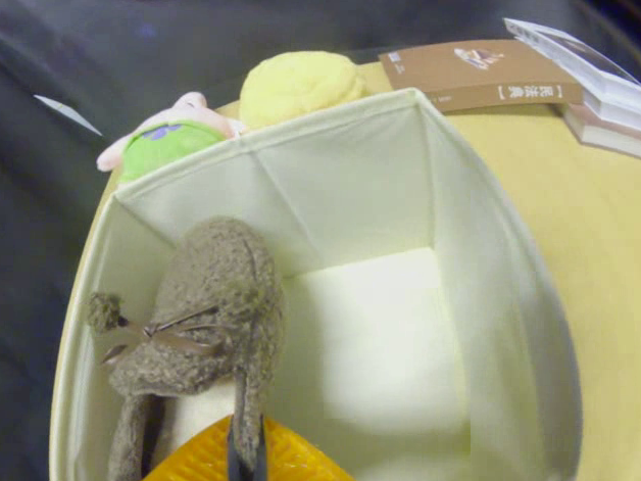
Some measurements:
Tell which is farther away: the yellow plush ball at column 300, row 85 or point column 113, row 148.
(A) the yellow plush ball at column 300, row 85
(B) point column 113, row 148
B
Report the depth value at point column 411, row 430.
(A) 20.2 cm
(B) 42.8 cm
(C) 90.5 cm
A
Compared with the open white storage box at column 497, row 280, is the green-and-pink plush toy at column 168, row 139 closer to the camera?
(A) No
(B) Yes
A
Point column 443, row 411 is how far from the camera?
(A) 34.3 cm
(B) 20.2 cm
B
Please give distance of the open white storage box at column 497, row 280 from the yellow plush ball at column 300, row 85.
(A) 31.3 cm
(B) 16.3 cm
A
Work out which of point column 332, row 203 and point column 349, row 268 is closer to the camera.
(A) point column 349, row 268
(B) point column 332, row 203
B
